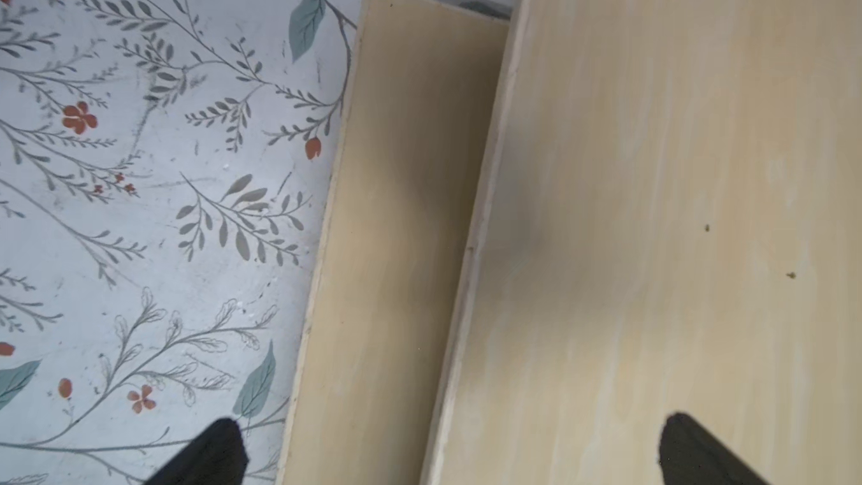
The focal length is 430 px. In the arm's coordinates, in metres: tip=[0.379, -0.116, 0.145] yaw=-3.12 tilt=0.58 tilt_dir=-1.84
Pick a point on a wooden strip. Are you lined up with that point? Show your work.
Wooden strip: pixel (430, 49)
Where the gripper would land: (429, 386)
Error right in the image ≈ 0.009 m
Error up in the image ≈ 0.122 m
Image right, in the arm's axes = (cos(yaw), sin(yaw)) = (cos(-3.12), sin(-3.12)) = (-1.000, -0.022)
Image up, in the arm's axes = (-sin(yaw), cos(yaw)) = (0.022, -1.000)
Move = error right × image right + error up × image up = 0.009 × (-1.000, -0.022) + 0.122 × (0.022, -1.000) = (-0.006, -0.122) m
New position = tip + move = (0.379, -0.116) + (-0.006, -0.122) = (0.373, -0.238) m
Length of the move = √((-0.006)² + (-0.122)²) = 0.122 m
Lined up (within 0.02 m)? 0.122 ≥ 0.02, so no
